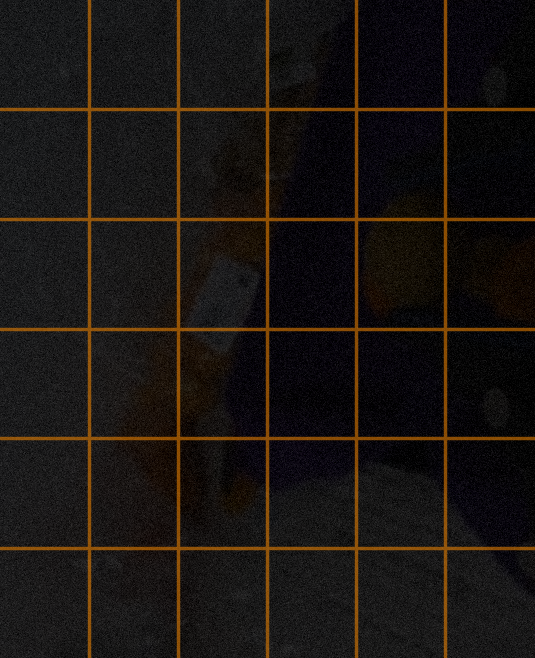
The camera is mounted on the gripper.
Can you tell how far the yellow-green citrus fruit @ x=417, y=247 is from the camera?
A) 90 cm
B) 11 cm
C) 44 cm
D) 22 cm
B

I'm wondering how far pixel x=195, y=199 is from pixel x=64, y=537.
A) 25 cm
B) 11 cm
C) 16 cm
A

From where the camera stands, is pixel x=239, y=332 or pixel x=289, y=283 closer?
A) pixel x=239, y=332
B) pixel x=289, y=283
B

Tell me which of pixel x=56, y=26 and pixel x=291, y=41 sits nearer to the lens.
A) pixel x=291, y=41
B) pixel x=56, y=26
A

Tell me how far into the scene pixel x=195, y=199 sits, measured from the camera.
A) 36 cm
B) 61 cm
A

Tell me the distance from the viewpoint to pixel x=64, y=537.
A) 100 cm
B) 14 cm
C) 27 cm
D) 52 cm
C

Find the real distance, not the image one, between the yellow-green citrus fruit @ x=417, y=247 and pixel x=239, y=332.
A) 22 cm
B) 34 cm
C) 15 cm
A

